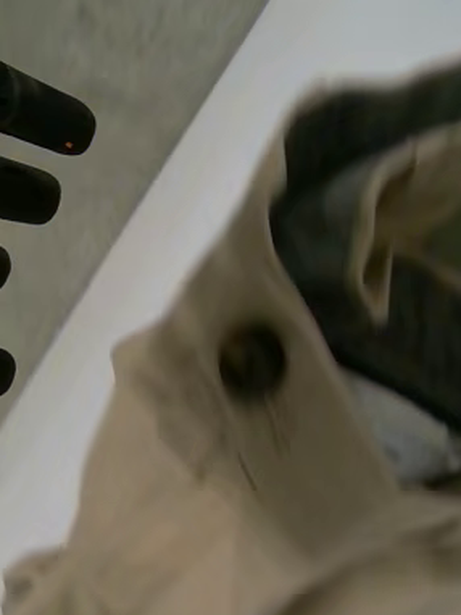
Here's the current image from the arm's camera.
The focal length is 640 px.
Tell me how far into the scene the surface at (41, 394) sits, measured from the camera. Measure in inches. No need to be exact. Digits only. 32
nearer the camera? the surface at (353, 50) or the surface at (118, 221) surface at (353, 50)
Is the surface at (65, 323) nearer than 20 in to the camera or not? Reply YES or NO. NO
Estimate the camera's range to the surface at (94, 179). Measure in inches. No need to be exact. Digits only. 30
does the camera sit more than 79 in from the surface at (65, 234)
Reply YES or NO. NO
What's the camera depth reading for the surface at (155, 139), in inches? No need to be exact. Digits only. 30
